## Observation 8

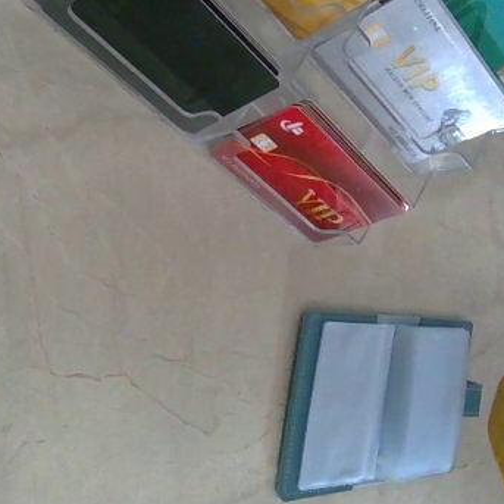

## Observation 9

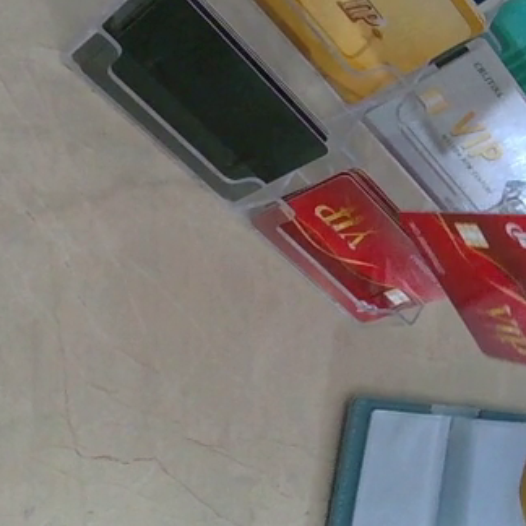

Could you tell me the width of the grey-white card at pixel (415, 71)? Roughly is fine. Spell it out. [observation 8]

Five centimetres.

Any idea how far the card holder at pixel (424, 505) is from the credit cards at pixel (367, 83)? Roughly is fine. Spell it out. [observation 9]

Twenty-three centimetres.

